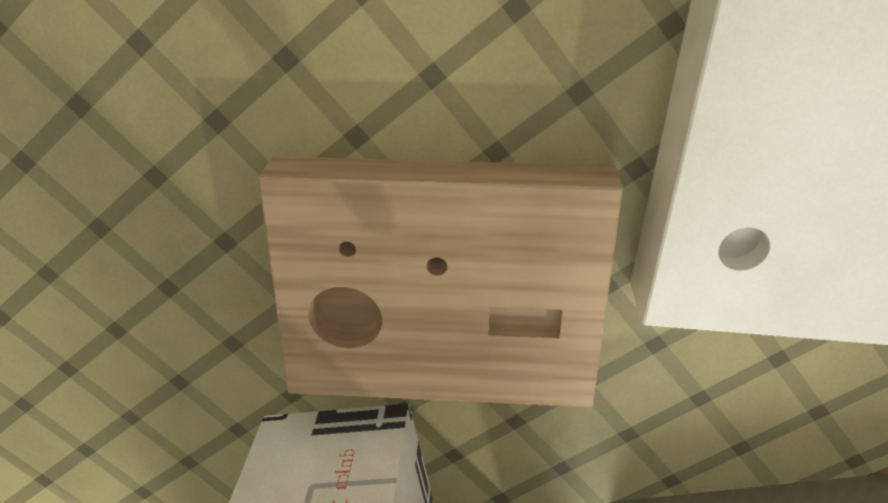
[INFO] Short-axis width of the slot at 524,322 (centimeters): 0.9
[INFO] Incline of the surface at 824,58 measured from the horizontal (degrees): 0
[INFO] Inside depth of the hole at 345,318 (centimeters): 1.0
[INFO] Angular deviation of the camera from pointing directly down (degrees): 30
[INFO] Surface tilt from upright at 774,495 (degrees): 0
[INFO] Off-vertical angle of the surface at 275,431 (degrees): 0
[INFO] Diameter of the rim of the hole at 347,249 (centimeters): 0.4
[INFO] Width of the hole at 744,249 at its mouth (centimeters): 1.1
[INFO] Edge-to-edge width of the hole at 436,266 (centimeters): 0.5
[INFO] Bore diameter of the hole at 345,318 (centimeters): 2.0
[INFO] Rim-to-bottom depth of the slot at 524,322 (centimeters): 0.3
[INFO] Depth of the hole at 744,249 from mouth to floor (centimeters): 0.6
